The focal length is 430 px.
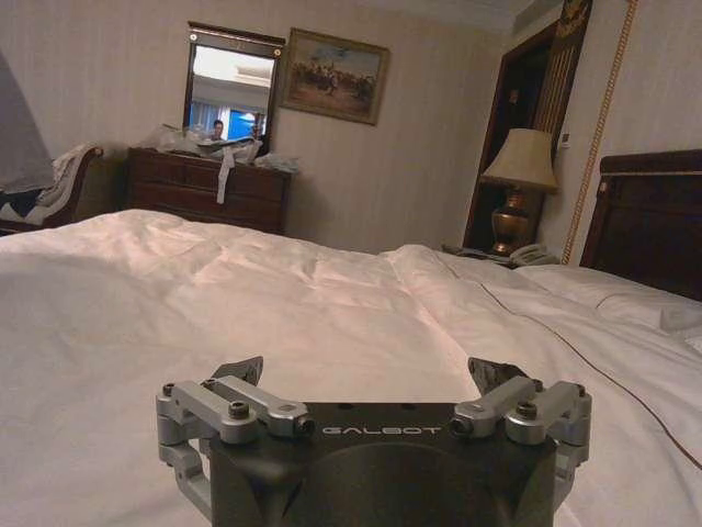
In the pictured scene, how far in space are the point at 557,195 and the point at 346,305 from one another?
205.7 centimetres

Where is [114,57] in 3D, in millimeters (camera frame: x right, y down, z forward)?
(-1861, -1686, 3428)

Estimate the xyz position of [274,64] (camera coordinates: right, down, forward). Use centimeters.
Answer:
(-57.6, -165.0, 348.1)

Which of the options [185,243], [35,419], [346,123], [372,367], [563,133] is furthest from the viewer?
[346,123]

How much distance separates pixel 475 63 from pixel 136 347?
3.825 metres

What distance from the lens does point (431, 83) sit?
3.651 m

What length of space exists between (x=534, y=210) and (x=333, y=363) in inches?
93.29

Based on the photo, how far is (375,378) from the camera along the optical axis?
61.8 centimetres

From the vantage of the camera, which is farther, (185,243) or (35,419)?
(185,243)

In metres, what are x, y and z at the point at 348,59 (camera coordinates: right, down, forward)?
(0.023, -1.719, 3.551)

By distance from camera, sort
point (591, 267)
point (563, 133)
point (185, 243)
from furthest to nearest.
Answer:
1. point (563, 133)
2. point (591, 267)
3. point (185, 243)

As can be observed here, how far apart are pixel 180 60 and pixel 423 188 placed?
2292 millimetres

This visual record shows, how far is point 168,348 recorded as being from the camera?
2.067 ft

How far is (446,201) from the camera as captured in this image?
3.867 m

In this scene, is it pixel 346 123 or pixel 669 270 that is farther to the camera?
pixel 346 123

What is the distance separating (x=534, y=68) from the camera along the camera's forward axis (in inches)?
129.81

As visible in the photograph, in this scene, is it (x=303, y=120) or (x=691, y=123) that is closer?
(x=691, y=123)

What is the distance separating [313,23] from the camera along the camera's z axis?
3.482 m

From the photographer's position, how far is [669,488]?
414mm

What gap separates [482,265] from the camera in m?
1.633

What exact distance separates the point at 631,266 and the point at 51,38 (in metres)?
4.275

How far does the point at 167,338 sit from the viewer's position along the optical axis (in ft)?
2.199

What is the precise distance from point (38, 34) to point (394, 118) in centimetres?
291.1
